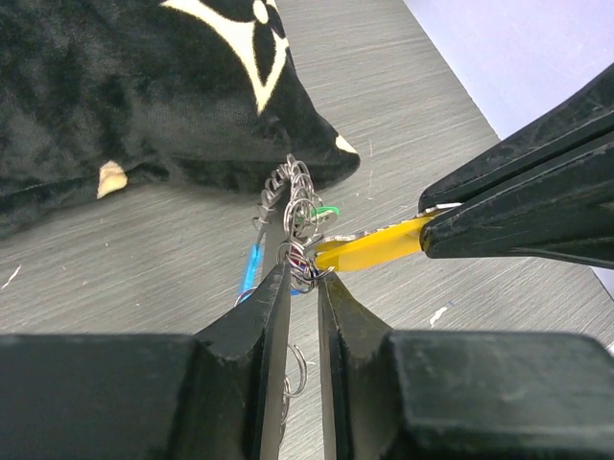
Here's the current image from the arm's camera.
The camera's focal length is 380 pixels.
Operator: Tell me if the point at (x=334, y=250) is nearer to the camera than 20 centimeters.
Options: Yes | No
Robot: Yes
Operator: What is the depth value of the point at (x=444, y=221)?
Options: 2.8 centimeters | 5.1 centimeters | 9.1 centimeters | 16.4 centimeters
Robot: 9.1 centimeters
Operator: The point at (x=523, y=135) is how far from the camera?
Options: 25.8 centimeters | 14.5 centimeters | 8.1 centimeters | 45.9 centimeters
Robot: 8.1 centimeters
